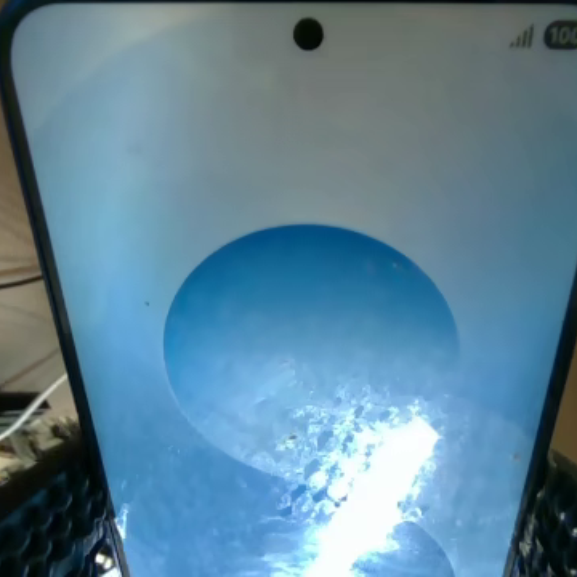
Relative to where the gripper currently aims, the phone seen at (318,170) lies 1 millimetre to the right and 57 millimetres up.
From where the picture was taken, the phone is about 66 millimetres away.
